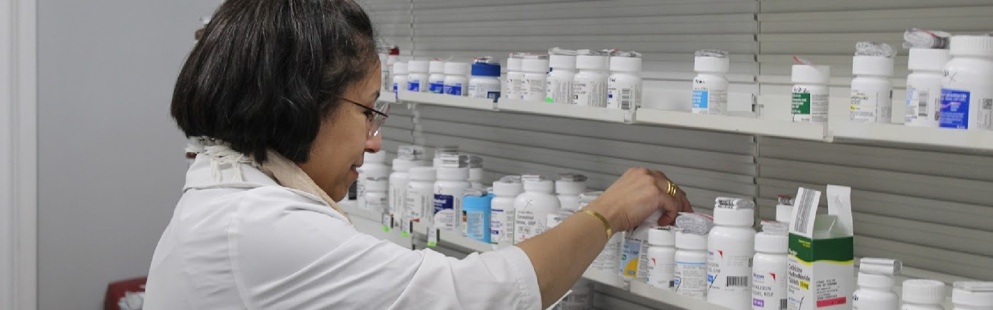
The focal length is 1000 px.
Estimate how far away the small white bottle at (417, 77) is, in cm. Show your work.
Edges: (417, 60), (417, 91)
Physical size ≈ 10.0 cm
Size in the image = 91 - 60 = 31 px
Distance = focal length * physical size / size in the image = 1000 * 10.0 / 31 = 322.6 cm
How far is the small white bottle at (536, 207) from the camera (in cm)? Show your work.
Edges: (529, 179), (529, 238)
Physical size ≈ 15.5 cm
Size in the image = 238 - 179 = 59 px
Distance = focal length * physical size / size in the image = 1000 * 15.5 / 59 = 262.7 cm
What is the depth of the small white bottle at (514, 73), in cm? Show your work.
Edges: (514, 52), (512, 99)
Physical size ≈ 12.4 cm
Size in the image = sqrt((514 - 512)^2 + (99 - 52)^2) = 47 px
Distance = focal length * physical size / size in the image = 1000 * 12.4 / 47 = 263.8 cm
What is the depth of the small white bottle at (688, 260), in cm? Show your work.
Edges: (691, 233), (689, 297)
Physical size ≈ 13.5 cm
Size in the image = sqrt((691 - 689)^2 + (297 - 233)^2) = 64 px
Distance = focal length * physical size / size in the image = 1000 * 13.5 / 64 = 210.9 cm
